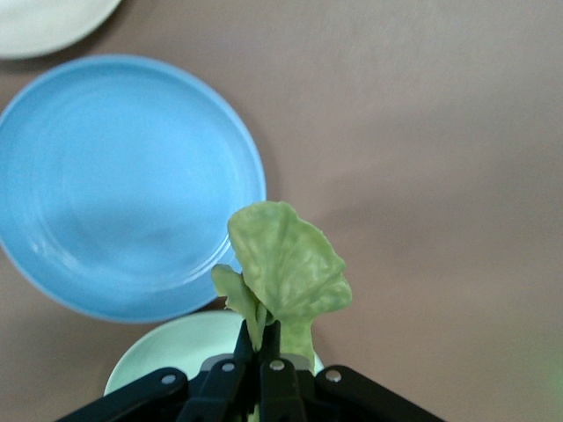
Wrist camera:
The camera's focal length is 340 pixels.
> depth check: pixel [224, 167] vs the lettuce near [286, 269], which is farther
pixel [224, 167]
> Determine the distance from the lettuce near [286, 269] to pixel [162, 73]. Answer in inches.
about 6.6 in
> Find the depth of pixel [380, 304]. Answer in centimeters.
about 31.9 cm
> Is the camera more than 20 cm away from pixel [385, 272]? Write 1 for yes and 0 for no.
1
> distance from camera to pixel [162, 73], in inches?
about 9.1 in
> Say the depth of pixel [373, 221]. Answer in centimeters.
about 29.9 cm
